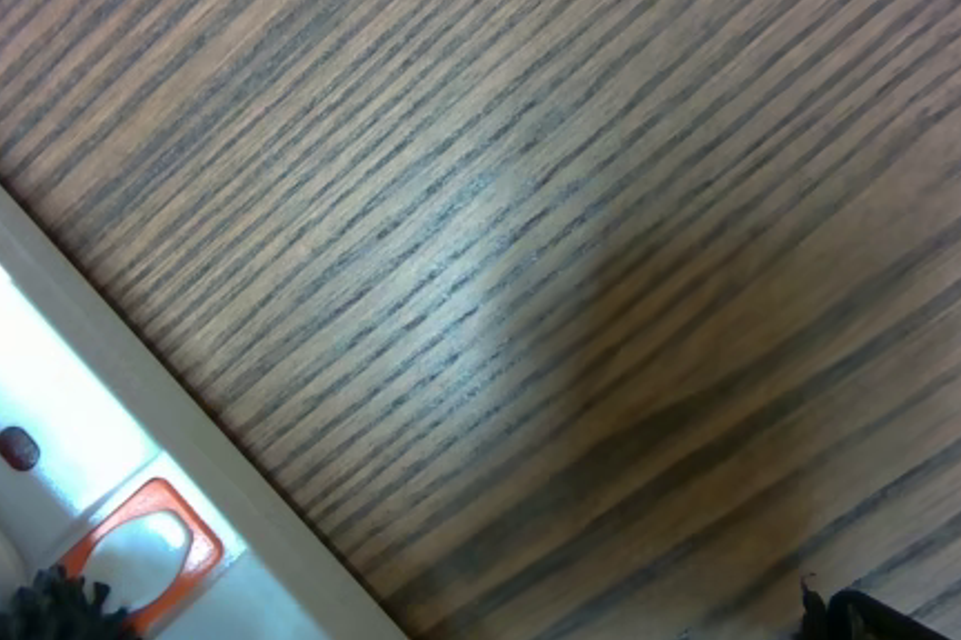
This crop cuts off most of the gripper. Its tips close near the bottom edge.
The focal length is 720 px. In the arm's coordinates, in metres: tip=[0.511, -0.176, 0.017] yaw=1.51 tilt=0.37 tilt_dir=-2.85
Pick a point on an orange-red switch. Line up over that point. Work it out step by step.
Orange-red switch: pixel (147, 547)
Where the gripper would land: (489, 563)
Gap right in the image ≈ -0.047 m
Gap up in the image ≈ 0.007 m
Image right, in the arm's axes = (cos(yaw), sin(yaw)) = (cos(1.51), sin(1.51)) = (0.061, 0.998)
Image up, in the arm's axes = (-sin(yaw), cos(yaw)) = (-0.998, 0.061)
Move = gap right × image right + gap up × image up = -0.047 × (0.061, 0.998) + 0.007 × (-0.998, 0.061) = (-0.010, -0.046) m
Goal = tip + move = (0.511, -0.176) + (-0.010, -0.046) = (0.501, -0.222) m
Length of the move = √((-0.010)² + (-0.046)²) = 0.047 m
Lined up to begin with (within 0.02 m)? 0.047 ≥ 0.02, so no
